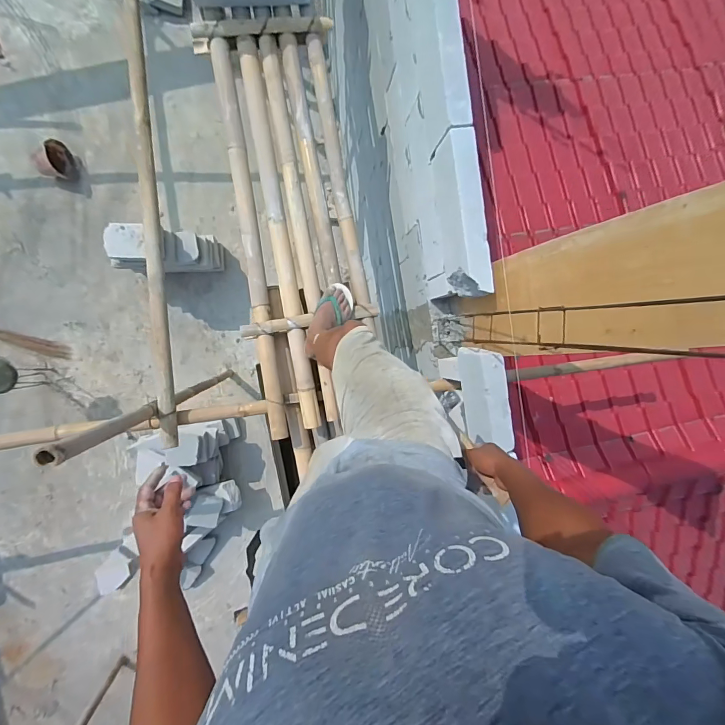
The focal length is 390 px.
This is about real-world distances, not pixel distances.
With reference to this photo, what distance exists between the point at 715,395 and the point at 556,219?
1276 millimetres

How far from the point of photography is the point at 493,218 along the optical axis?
226.3cm

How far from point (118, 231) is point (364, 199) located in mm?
1422

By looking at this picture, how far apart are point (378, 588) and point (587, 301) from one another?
93.5cm

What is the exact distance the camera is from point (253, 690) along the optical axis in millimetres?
234

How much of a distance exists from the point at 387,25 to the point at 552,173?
133.7 cm

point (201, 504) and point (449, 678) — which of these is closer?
point (449, 678)

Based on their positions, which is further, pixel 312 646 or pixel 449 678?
pixel 312 646

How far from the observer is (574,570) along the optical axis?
0.847 ft

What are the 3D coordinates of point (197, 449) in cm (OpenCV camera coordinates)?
(-102.5, 54.1, 245.4)

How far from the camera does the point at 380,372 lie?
0.740m

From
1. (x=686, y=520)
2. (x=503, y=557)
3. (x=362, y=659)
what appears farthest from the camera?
(x=686, y=520)

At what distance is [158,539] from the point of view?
54.8 centimetres

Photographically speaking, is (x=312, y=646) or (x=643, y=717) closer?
(x=643, y=717)

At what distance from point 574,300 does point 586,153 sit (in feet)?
6.235

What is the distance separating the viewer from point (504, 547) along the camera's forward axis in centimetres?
28.0

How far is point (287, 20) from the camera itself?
1.255 m

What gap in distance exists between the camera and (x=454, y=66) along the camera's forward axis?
108.8 cm

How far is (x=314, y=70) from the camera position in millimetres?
1294

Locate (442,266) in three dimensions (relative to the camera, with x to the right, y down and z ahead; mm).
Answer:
(275, -329, 1354)

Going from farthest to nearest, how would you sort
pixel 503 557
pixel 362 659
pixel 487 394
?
pixel 487 394
pixel 503 557
pixel 362 659

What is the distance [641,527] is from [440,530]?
2.317 metres

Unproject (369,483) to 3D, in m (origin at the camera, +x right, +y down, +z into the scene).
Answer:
(0.008, 0.138, 0.451)
